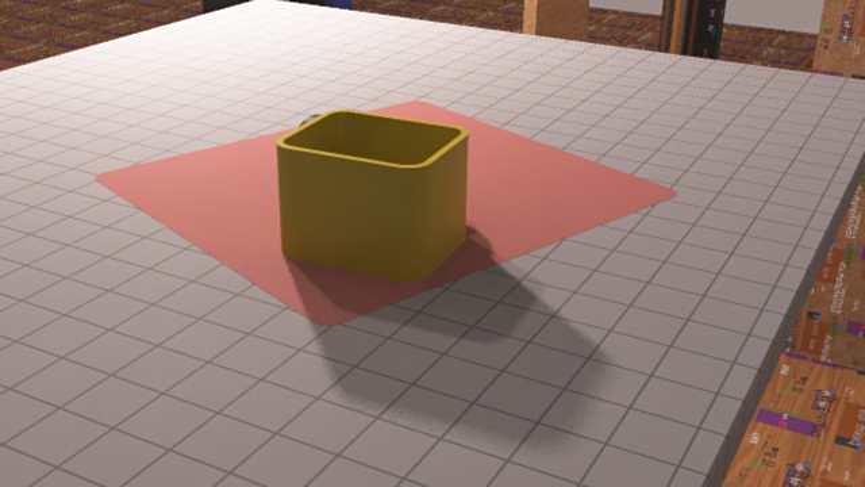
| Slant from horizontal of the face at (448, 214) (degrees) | 90 degrees |
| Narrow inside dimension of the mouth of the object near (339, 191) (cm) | 8.0 cm |
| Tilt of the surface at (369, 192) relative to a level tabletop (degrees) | 90 degrees |
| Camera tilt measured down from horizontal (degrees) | 25 degrees |
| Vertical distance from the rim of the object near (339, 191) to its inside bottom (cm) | 7.2 cm |
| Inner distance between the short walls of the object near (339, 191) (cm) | 9.8 cm |
